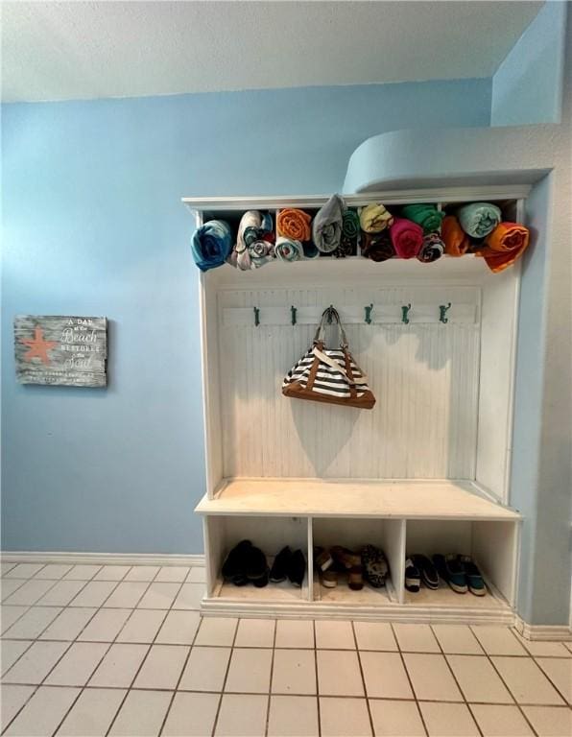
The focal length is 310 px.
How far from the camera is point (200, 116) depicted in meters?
1.54

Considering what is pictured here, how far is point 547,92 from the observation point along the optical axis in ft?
3.90

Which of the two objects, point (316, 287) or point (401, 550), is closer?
point (401, 550)

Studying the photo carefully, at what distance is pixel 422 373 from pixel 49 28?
7.14 feet

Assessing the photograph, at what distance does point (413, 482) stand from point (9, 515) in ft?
7.29

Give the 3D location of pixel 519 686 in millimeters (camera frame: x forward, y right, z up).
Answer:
(1058, 793, -1079)

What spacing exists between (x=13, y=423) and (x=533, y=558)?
8.39 ft

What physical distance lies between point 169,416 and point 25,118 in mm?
1701

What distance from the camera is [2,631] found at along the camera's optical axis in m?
1.30

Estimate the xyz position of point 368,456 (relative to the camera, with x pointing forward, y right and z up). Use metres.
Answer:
(1.62, 0.43, -0.46)

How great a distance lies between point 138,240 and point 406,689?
7.10 feet

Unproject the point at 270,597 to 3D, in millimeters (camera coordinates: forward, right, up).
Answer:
(1379, -70, -1012)

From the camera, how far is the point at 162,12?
3.90 ft

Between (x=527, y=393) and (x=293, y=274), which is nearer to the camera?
(x=527, y=393)

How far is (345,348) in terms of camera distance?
1.48 metres

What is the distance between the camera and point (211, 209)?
50.9 inches

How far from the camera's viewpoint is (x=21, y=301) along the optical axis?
167 centimetres

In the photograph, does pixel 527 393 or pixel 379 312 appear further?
pixel 379 312

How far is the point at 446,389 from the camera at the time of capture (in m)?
1.57

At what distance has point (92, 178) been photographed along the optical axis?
160 centimetres

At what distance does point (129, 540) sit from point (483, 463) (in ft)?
6.24
